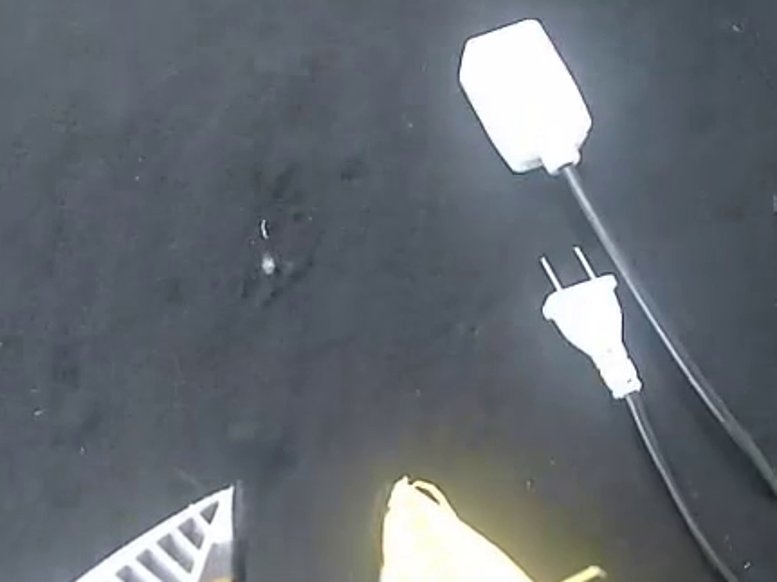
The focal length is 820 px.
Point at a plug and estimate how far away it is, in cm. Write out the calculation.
Position in the image: (583, 319)
Endpoints: (560, 333), (623, 317)
Apparent span = sqrt((623 - 560)^2 + (333 - 317)^2) = 65 px
Actual span: about 2.1 cm
Depth = focal length * actual span / apparent span = 820 * 2.1 / 65 = 26.5 cm
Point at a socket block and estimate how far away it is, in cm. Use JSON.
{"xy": [525, 96], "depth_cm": 28.0}
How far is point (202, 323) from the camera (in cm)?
27.1
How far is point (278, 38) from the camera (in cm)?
30.8
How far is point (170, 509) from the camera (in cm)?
25.4
